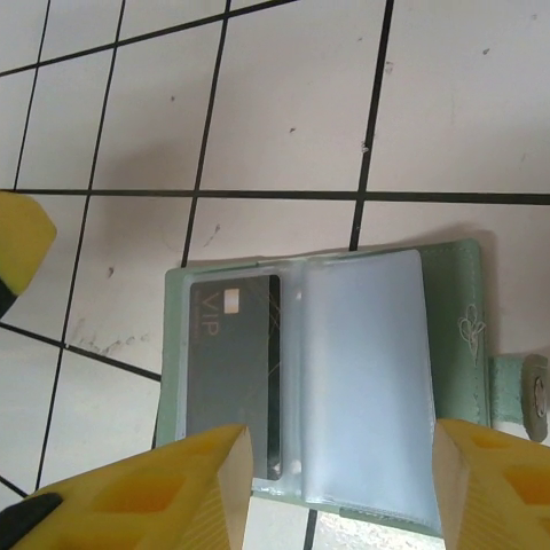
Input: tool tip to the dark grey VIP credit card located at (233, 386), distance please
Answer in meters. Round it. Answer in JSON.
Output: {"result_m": 0.12}
